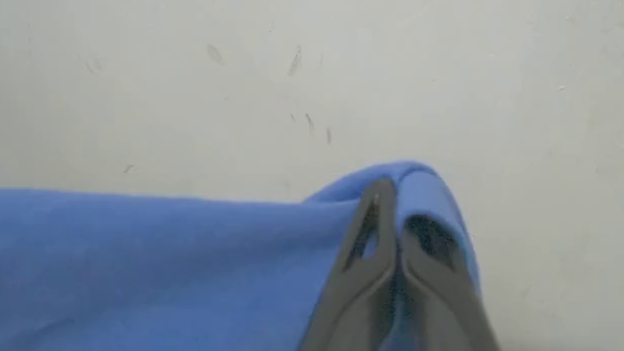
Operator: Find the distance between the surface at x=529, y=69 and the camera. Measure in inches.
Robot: Its depth is about 14.7 in.
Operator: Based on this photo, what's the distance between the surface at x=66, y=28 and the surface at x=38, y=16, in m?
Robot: My estimate is 0.021 m.
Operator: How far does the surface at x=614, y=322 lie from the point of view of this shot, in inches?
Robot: 21.7 in or so.
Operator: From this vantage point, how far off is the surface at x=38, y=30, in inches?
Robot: Approximately 16.3 in.
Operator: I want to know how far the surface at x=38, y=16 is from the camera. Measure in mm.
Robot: 407 mm or so.
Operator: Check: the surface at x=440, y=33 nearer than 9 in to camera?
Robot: no
